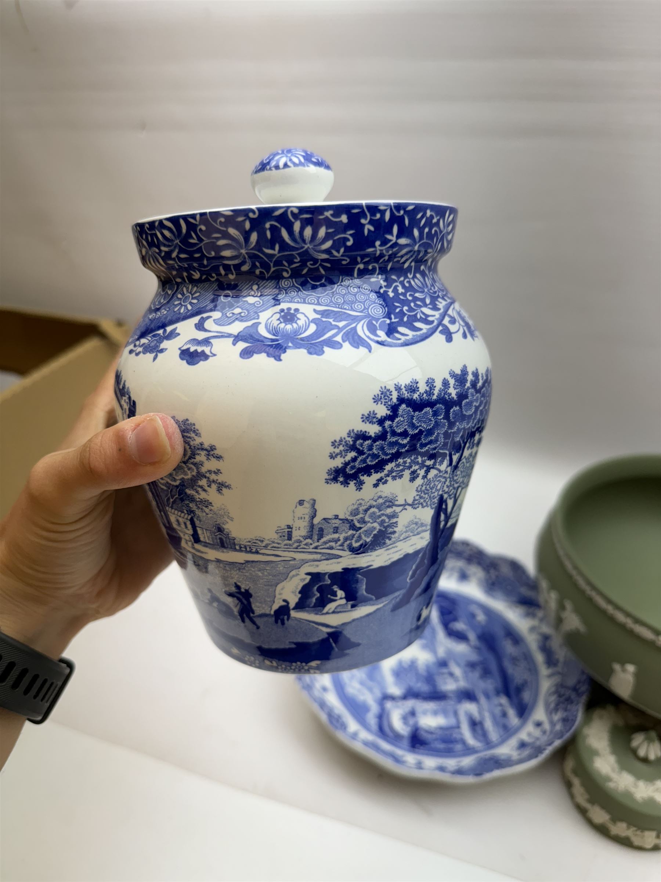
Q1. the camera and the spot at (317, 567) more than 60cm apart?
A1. Nope

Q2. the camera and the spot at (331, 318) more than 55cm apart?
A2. Nope

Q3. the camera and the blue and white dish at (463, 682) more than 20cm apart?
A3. Yep

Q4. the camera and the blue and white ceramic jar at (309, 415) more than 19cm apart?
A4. Yep

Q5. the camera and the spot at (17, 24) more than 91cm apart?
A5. Nope

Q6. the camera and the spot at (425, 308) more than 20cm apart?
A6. Yep

